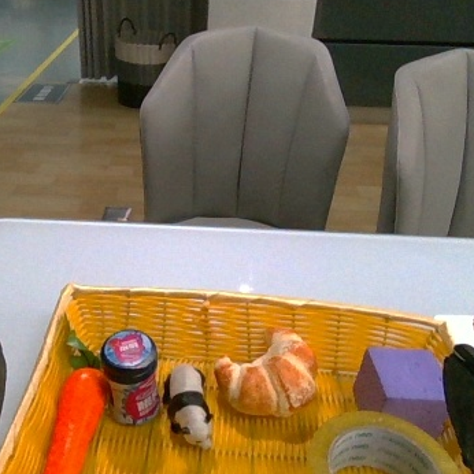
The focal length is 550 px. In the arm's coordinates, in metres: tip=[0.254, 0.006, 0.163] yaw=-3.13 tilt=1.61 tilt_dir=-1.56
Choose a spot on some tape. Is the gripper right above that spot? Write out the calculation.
Tape: at (359, 439)
Where the gripper would land: below the picture
Error right in the picture: about 0.154 m
Error up in the picture: about 0.235 m
Picture right, in the arm's axes = (cos(yaw), sin(yaw)) = (cos(-3.13), sin(-3.13)) = (-1.000, -0.012)
Picture up, in the arm's axes = (-sin(yaw), cos(yaw)) = (0.012, -1.000)
Move = error right * picture right + error up * picture up = 0.154 * (-1.000, -0.012) + 0.235 * (0.012, -1.000) = (-0.151, -0.237) m
New position = tip + move = (0.254, 0.006) + (-0.151, -0.237) = (0.103, -0.231) m
Length of the move = sqrt((-0.151)^2 + (-0.237)^2) = 0.281 m
Lined up (within 0.02 m)? 0.281 >= 0.02, so no
